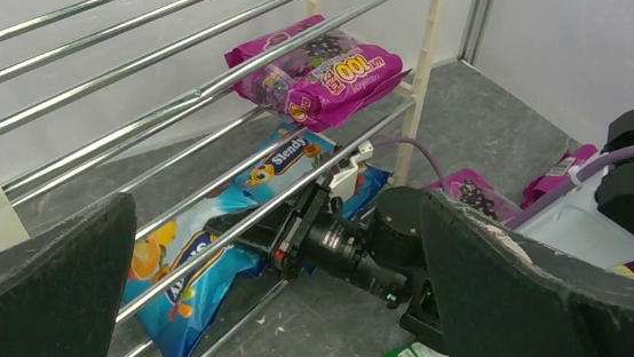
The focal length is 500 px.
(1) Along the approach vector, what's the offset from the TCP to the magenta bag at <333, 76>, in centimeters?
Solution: 30.3 centimeters
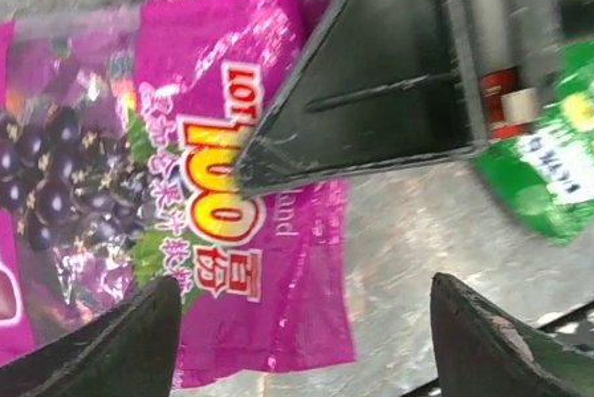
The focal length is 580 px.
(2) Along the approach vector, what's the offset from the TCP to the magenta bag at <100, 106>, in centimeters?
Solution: 7.5 centimeters
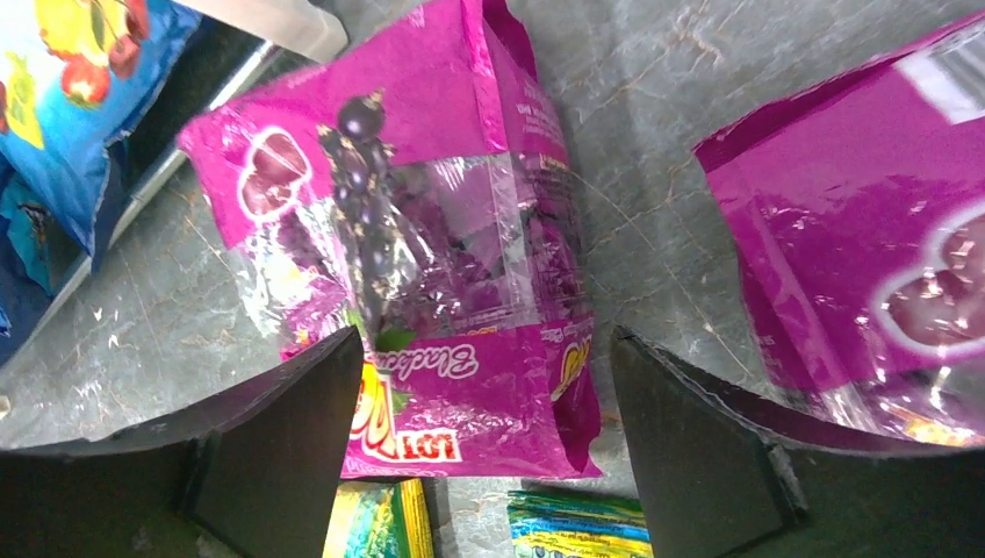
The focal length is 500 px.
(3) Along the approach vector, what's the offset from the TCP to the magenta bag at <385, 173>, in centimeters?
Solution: 3.5 centimeters
